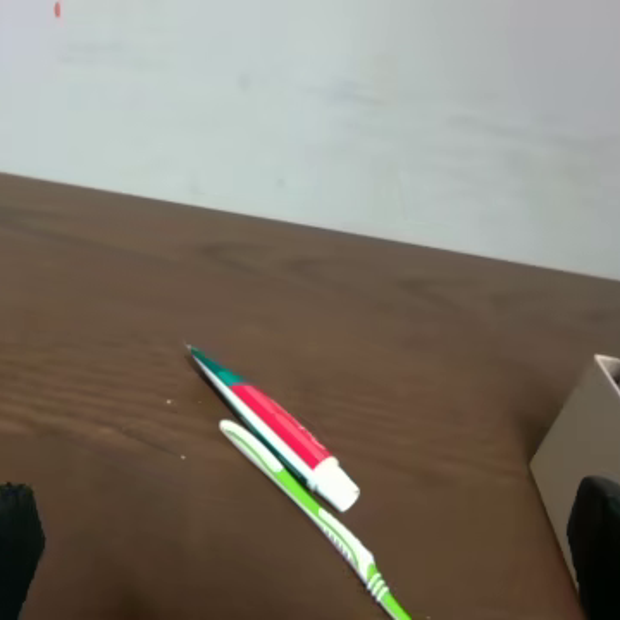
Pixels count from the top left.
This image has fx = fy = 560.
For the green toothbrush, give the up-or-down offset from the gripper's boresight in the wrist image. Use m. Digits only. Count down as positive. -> 0.157
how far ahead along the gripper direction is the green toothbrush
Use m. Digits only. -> 0.122
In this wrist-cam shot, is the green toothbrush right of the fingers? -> yes
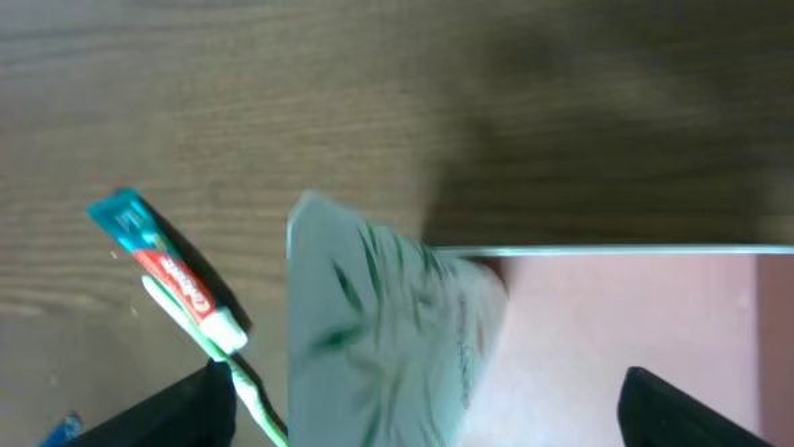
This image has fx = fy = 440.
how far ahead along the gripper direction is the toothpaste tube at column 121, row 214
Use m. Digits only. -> 0.213
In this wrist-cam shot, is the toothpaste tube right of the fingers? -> no
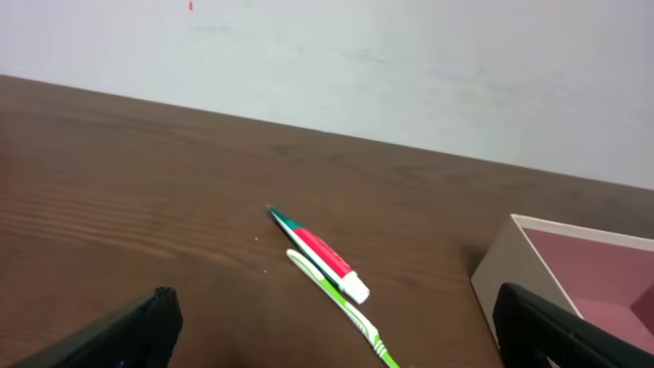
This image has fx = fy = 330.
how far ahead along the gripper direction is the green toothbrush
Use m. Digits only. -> 0.121
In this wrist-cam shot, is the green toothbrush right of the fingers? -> yes
